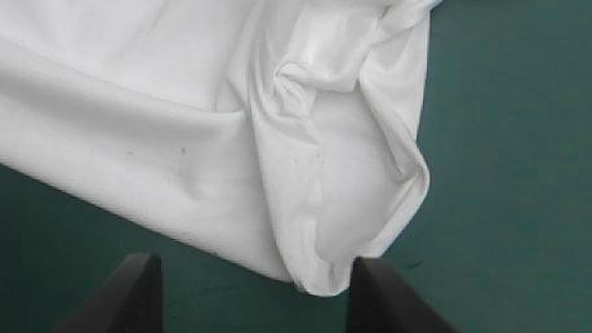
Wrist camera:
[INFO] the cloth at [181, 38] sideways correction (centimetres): left by 3.3
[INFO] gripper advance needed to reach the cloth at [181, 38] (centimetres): 19.1
